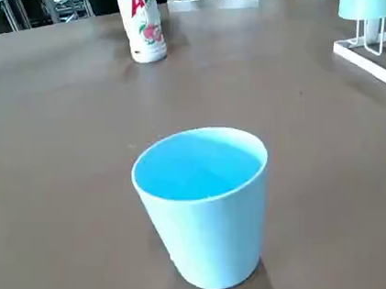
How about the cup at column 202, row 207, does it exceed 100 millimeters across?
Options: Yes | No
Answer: No
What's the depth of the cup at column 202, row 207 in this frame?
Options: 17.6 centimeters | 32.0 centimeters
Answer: 17.6 centimeters
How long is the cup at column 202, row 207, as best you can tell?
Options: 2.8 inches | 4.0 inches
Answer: 4.0 inches
